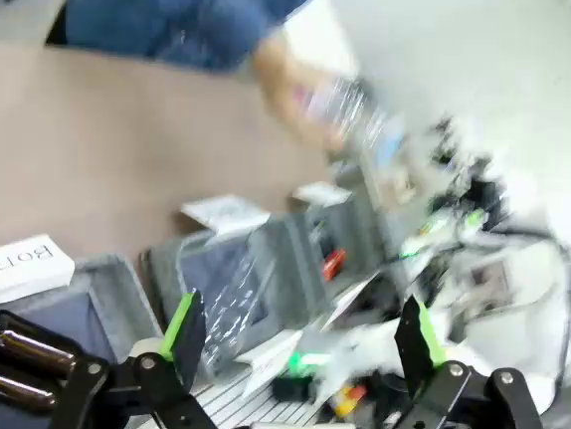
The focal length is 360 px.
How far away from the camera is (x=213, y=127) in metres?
0.74

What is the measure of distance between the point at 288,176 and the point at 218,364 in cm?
50.8

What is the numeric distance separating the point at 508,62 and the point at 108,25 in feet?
11.08

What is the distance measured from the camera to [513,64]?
2.66 meters

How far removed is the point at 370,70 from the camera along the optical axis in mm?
3320

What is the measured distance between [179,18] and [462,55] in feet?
10.41

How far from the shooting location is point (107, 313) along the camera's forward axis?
0.45m

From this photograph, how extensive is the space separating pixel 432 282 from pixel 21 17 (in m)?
2.72

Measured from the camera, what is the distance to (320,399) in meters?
0.95

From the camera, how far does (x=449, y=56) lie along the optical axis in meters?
2.94

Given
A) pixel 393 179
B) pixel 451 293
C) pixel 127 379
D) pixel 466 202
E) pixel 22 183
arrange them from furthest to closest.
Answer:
pixel 451 293 → pixel 393 179 → pixel 466 202 → pixel 22 183 → pixel 127 379

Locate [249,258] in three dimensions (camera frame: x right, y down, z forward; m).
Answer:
(-0.072, 0.088, 0.716)

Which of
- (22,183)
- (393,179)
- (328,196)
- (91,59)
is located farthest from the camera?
(393,179)

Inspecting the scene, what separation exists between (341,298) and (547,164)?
9.741ft

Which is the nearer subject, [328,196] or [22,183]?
[22,183]

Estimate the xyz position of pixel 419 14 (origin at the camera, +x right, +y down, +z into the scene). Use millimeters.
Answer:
(1288, -1912, 2924)

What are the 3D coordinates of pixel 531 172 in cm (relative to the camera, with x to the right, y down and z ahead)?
(222.6, -38.1, 271.8)

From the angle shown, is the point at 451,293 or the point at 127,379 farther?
the point at 451,293

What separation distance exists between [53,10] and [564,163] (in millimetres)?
3855

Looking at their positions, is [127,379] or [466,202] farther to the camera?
[466,202]

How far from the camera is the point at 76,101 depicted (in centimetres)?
49.1

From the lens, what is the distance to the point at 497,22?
103.48 inches

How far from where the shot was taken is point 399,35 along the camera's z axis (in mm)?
3078
